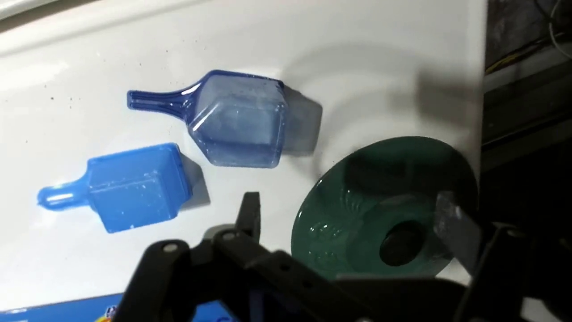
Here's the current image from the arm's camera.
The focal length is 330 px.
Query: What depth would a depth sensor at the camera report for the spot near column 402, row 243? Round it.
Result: About 38 cm from the camera.
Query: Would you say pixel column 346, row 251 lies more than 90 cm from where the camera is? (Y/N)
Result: N
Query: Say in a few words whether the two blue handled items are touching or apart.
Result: Apart, not touching
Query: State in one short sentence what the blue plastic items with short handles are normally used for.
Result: They are normally used for scooping and measuring out something like powder.
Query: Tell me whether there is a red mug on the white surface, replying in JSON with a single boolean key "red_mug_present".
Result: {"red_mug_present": false}
